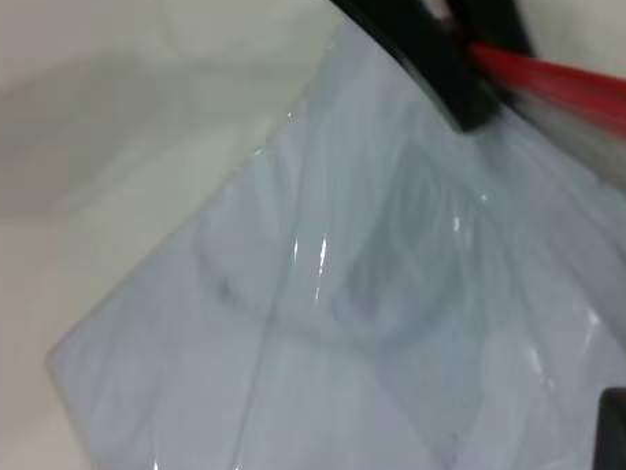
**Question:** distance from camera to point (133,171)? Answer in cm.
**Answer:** ~41.1 cm

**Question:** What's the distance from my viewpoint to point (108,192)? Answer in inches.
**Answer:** ~16.2 in

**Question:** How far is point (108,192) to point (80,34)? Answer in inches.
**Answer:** ~5.5 in

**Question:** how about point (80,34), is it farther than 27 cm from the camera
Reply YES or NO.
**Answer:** YES

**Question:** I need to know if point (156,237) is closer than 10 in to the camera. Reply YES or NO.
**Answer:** NO

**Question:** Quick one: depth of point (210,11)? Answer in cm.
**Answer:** ~44.8 cm

